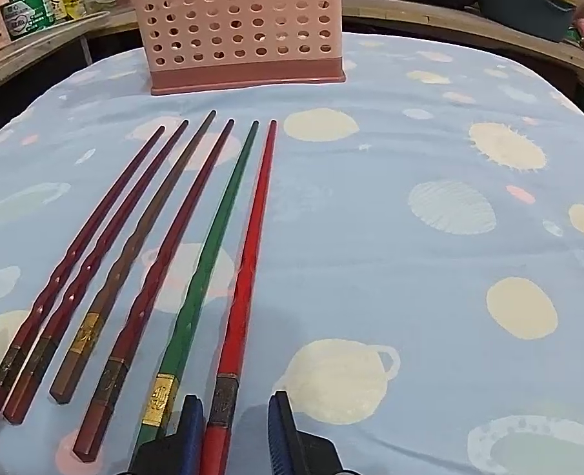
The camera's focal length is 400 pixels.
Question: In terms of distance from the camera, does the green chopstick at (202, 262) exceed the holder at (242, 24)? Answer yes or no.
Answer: No.

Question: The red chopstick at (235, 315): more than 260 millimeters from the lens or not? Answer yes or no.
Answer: No.

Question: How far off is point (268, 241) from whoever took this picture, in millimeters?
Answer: 185 millimeters.

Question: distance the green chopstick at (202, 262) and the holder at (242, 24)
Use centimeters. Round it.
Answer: 25 centimeters.

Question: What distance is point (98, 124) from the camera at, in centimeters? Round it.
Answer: 31 centimeters.

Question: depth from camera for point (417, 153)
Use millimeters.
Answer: 245 millimeters.

